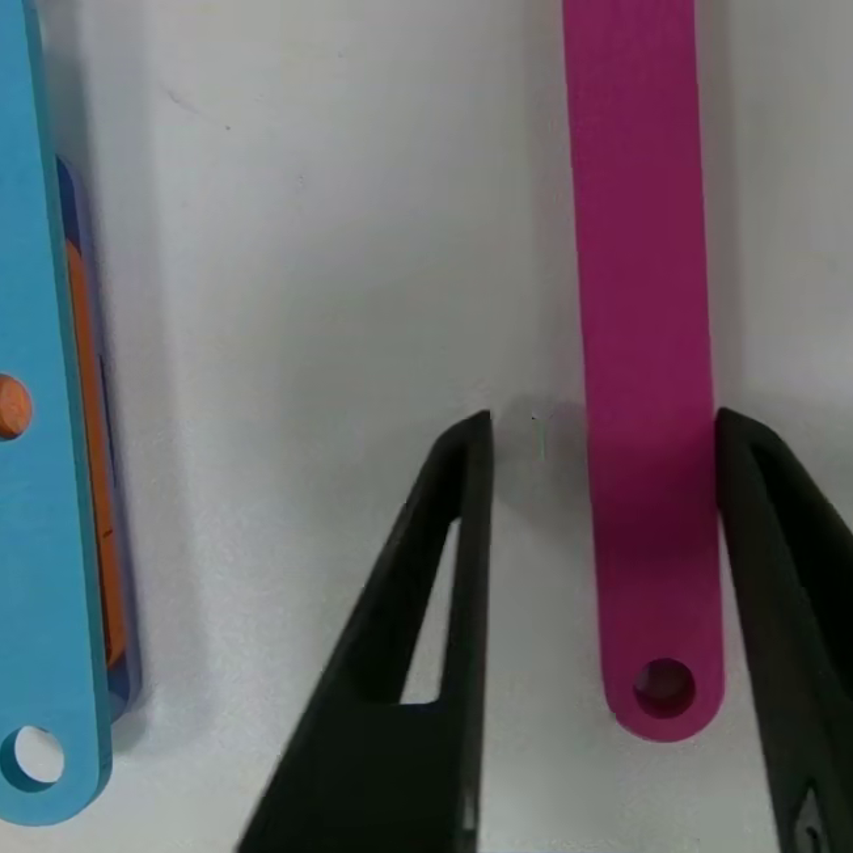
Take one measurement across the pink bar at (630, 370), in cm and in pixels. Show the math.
Actual size ≈ 1.7 cm
Endpoints: (583, 373), (711, 366)
Size in pixels = √((711 − 583)² + (373 − 366)²) = 128 px
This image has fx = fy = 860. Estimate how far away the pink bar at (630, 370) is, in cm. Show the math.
Distance = focal length × actual size ÷ size in pixels = 860 × 1.7 ÷ 128 = 11.4 cm
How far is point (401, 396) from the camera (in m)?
0.127
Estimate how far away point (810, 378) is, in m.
0.125
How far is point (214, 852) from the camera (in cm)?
13.5
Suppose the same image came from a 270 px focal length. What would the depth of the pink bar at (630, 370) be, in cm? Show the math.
Distance = focal length × actual size ÷ size in pixels = 270 × 1.7 ÷ 128 = 3.6 cm
